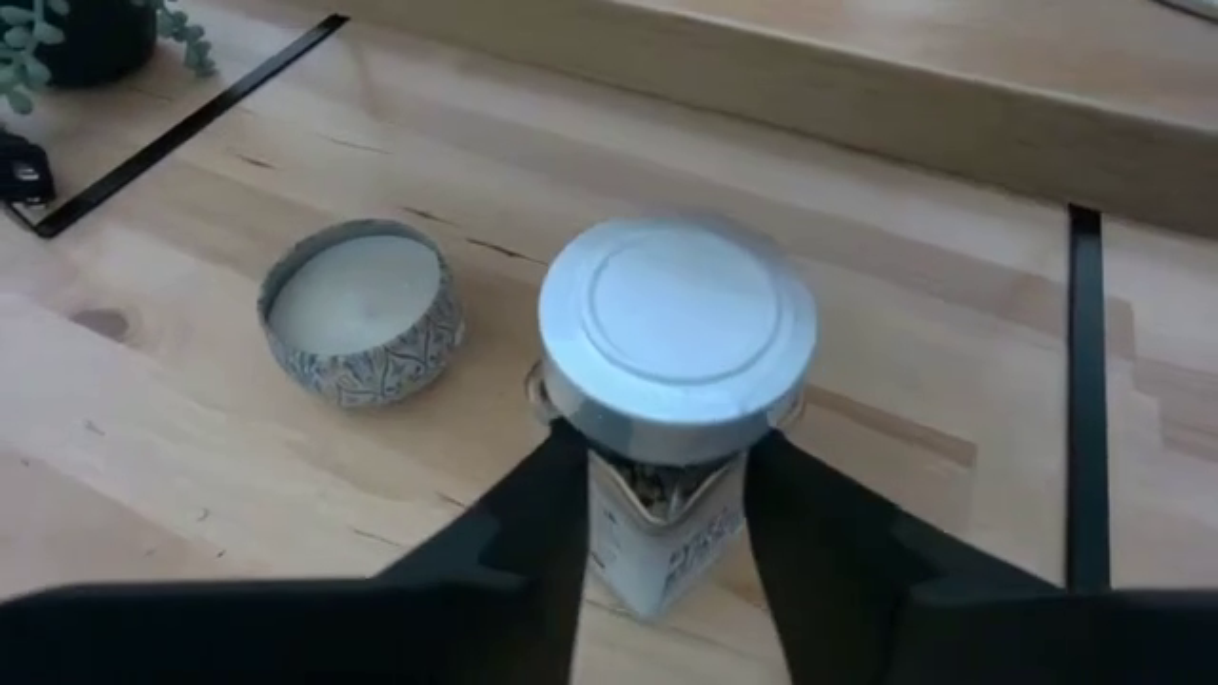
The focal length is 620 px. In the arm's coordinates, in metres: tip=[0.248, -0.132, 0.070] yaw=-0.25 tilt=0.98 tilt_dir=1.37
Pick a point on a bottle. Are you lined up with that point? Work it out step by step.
Bottle: at (670, 383)
Going straight down, the gripper lands at: (671, 450)
Error right in the picture ≈ 0.000 m
Error up in the picture ≈ -0.002 m
Picture right, in the arm's axes = (cos(yaw), sin(yaw)) = (cos(-0.25), sin(-0.25)) = (0.969, -0.247)
Picture up, in the arm's axes = (-sin(yaw), cos(yaw)) = (0.247, 0.969)
Move = error right × picture right + error up × picture up = 0.000 × (0.969, -0.247) + (-0.002) × (0.247, 0.969) = (0.000, -0.002) m
Goal = tip + move = (0.248, -0.132) + (0.000, -0.002) = (0.248, -0.134) m
Length of the move = √(0.000² + (-0.002)²) = 0.002 m
Lined up (within 0.02 m)? 0.002 < 0.02, so yes
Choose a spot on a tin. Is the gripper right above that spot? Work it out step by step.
Tin: at (358, 309)
Going straight down, the gripper lands at: (671, 450)
Error right in the picture ≈ -0.094 m
Error up in the picture ≈ 0.073 m
Picture right, in the arm's axes = (cos(yaw), sin(yaw)) = (cos(-0.25), sin(-0.25)) = (0.969, -0.247)
Picture up, in the arm's axes = (-sin(yaw), cos(yaw)) = (0.247, 0.969)
Move = error right × picture right + error up × picture up = -0.094 × (0.969, -0.247) + 0.073 × (0.247, 0.969) = (-0.073, 0.094) m
Goal = tip + move = (0.248, -0.132) + (-0.073, 0.094) = (0.175, -0.038) m
Length of the move = √((-0.073)² + 0.094²) = 0.119 m
Lined up (within 0.02 m)? 0.119 ≥ 0.02, so no
